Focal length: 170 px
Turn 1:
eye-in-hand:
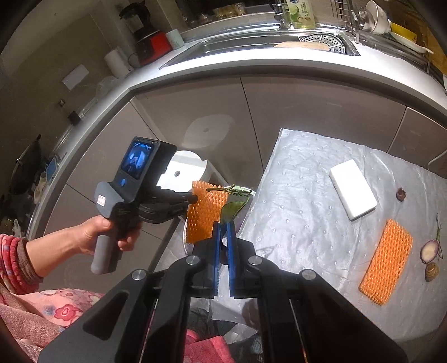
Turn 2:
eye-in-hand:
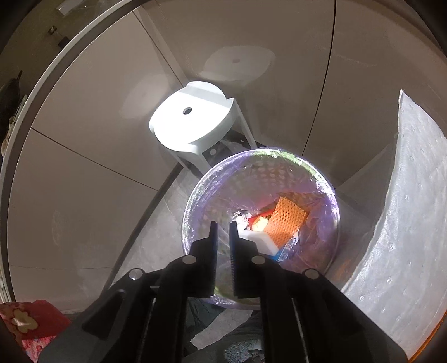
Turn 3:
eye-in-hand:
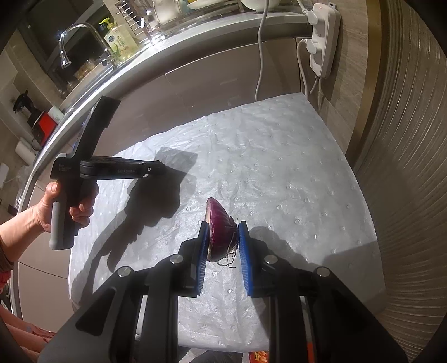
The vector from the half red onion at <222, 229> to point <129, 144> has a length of 0.494 m.
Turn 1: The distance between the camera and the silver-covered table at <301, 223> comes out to 0.259 m.
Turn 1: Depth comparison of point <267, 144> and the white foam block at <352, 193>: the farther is point <267, 144>.
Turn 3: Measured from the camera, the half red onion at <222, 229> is 0.115 m away.
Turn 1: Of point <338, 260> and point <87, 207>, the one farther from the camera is point <87, 207>.
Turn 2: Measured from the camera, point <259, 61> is 0.339 m away.
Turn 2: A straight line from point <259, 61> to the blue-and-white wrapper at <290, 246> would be 0.484 m long.
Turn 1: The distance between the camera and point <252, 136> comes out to 0.586 m.
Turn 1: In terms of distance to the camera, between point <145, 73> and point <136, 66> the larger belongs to point <136, 66>.
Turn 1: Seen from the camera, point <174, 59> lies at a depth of 0.606 m.
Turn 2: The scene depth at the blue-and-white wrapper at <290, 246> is 0.416 m.
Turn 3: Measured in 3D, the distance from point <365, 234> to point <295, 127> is 0.187 m.
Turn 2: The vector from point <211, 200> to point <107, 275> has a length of 1.081 m.
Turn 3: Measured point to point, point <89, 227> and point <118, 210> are 0.115 m apart.
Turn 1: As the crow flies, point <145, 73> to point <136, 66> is 0.450 m.
